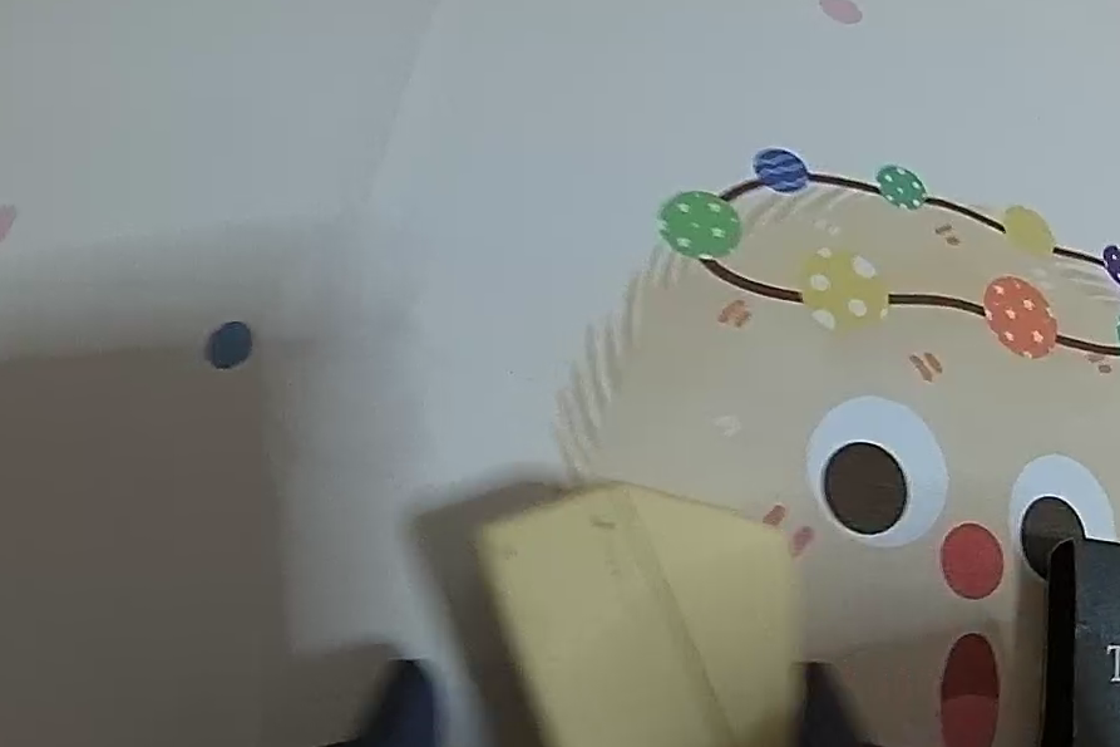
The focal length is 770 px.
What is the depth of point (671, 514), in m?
0.116
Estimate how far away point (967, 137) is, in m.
0.168
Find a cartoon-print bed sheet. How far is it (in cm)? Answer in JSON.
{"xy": [375, 139], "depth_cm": 15.6}
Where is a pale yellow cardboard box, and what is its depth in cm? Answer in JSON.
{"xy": [645, 679], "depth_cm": 10.6}
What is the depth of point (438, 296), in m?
0.146
